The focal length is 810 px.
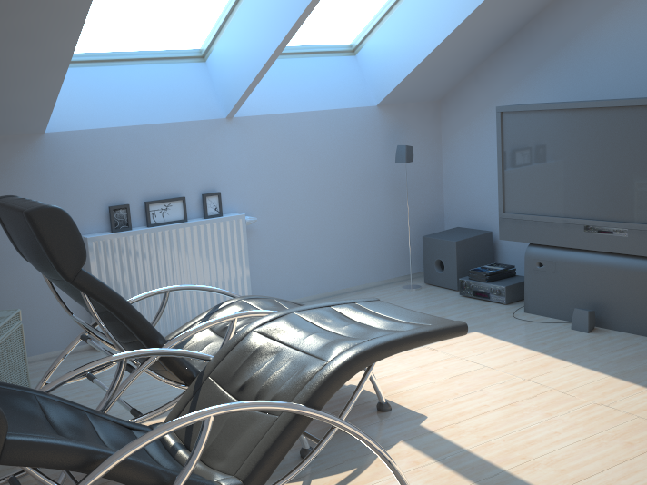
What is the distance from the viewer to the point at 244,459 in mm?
2695

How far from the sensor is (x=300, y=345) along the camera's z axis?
10.1 feet

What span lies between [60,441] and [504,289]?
4.26m

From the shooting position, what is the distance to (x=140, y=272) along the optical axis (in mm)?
5512

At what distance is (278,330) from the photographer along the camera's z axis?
3228mm

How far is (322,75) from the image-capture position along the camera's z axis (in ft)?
21.3

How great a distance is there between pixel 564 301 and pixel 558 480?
2375 millimetres

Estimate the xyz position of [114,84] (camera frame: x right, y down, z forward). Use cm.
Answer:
(-146, -110, 557)

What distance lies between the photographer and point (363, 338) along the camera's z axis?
2.99 meters

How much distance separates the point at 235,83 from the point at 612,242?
273 cm

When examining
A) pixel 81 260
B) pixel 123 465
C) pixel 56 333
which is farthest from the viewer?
pixel 56 333

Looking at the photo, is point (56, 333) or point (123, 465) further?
point (56, 333)

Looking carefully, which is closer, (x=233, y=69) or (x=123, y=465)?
(x=123, y=465)

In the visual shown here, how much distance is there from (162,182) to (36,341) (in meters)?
1.39

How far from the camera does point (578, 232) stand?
17.7ft

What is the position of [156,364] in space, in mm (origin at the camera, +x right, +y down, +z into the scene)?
(-750, 549, 3582)

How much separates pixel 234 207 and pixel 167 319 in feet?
3.22

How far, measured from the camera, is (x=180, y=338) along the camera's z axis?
343 cm

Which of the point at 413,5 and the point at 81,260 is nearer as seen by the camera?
the point at 81,260

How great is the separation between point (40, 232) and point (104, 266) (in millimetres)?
2326

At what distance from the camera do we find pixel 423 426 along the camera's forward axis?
390 centimetres

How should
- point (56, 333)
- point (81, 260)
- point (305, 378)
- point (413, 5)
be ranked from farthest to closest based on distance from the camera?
1. point (413, 5)
2. point (56, 333)
3. point (81, 260)
4. point (305, 378)

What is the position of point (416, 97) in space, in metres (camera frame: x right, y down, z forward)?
(0.77, -1.21, 6.77)
